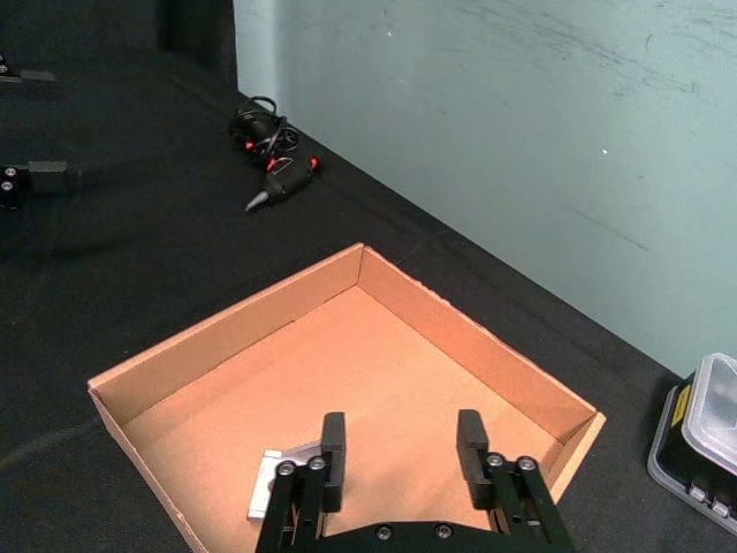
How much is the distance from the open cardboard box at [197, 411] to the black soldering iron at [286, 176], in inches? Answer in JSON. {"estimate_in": 9.9}
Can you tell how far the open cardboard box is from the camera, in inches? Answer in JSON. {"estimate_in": 10.3}
